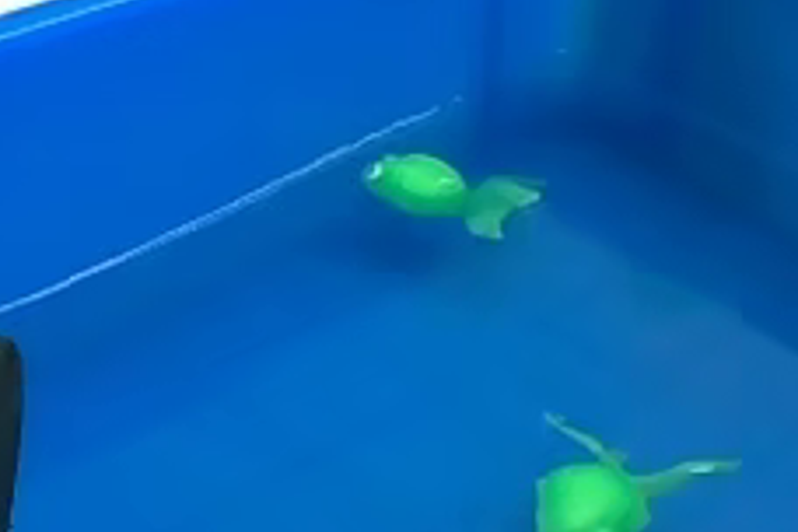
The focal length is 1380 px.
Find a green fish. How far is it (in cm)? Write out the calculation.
Location: (425, 187)
Edges: (369, 172), (511, 212)
Span in pixels = √((511 - 369)² + (212 - 172)²) = 148 px
Actual span ≈ 3.5 cm
Depth = focal length · actual span / span in pixels = 1380 · 3.5 / 148 = 32.6 cm
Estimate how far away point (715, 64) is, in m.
0.328
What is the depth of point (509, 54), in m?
0.343
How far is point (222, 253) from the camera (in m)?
0.304
